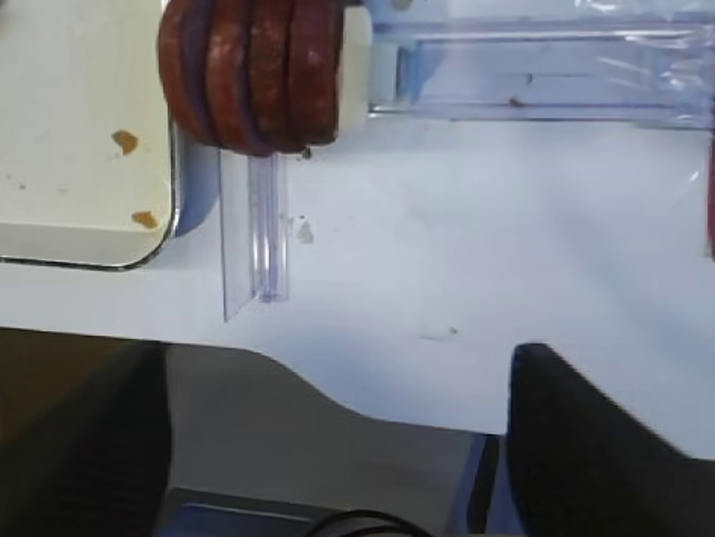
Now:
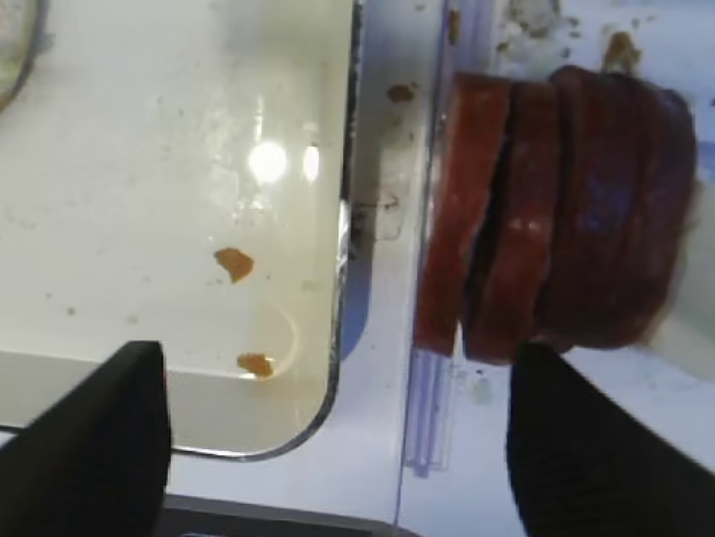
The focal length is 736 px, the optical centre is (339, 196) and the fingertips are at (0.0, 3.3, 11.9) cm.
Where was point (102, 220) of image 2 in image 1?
[41, 118]
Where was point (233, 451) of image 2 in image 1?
[115, 263]
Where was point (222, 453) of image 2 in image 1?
[107, 264]
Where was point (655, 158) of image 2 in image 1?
out of view
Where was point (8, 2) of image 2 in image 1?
out of view
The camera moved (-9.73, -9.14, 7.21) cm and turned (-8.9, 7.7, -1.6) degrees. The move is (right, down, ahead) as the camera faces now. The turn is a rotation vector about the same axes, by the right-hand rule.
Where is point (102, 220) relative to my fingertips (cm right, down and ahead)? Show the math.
Match in image 1: (41, 118)
Lens distortion: small
Corrected for the turn = (41, 118) rotated by (8.9, -7.7, 1.6) degrees = (-89, -21)
Shift in y = -21 - 220 = -241 px
Pixels from centre = -21 - 196 = -217 px
Depth = (focal length * move down - pixels from centre * move ahead) / shift = (736 * (-9.14) - (-217) * 7.21) / (-241) = (-6727.04 - (-1564.57)) / (-241) = -5162.47 / (-241) = 21.4 cm
Right of the camera = (x - centre x) * depth / focal length = (102 - 339) * 21.4 / 736 = -6.9 cm
Down from the camera = (y - centre y) * depth / focal length = (220 - 196) * 21.4 / 736 = 0.7 cm
Offset = (right, down, depth) - fingertips = (-6.9, 0.7, 21.4) - (0.0, 3.3, 11.9) = (-6.9, -2.6, 9.5) cm
Between the fingers? no
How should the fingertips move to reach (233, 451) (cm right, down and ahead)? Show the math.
Match in image 1: (115, 263)
Lens distortion: small
Corrected for the turn = (115, 263) rotated by (8.9, -7.7, 1.6) degrees = (2, 141)
Shift in y = 141 - 451 = -310 px
Pixels from centre = 141 - 196 = -55 px
Depth = (focal length * move down - pixels from centre * move ahead) / shift = (736 * (-9.14) - (-55) * 7.21) / (-310) = (-6727.04 - (-396.55)) / (-310) = -6330.49 / (-310) = 20.4 cm
Right of the camera = (x - centre x) * depth / focal length = (233 - 339) * 20.4 / 736 = -2.9 cm
Down from the camera = (y - centre y) * depth / focal length = (451 - 196) * 20.4 / 736 = 7.1 cm
Offset = (right, down, depth) - fingertips = (-2.9, 7.1, 20.4) - (0.0, 3.3, 11.9) = (-2.9, 3.8, 8.5) cm
Between the fingers? no
